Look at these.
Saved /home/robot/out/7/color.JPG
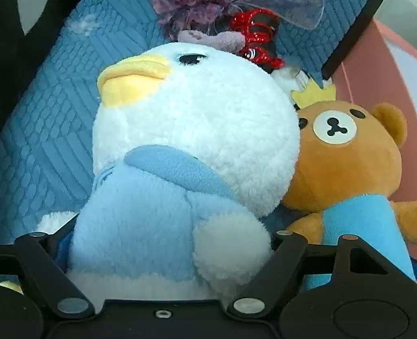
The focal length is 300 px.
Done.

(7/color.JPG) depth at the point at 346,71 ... 39.7 cm
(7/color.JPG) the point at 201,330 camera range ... 5.6 cm
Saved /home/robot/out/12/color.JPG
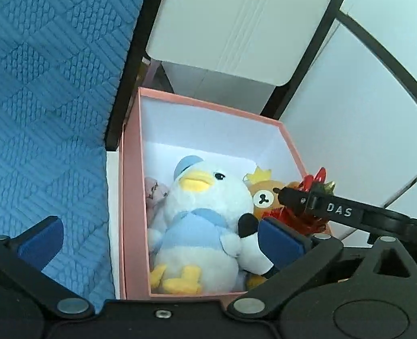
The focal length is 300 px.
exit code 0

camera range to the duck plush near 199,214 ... 38.1 cm
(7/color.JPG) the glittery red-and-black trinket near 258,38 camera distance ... 32.2 cm
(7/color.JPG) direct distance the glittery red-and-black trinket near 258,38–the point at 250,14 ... 3.5 cm
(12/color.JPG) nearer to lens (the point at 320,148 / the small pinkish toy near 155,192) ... the small pinkish toy near 155,192
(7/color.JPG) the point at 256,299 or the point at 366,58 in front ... the point at 256,299
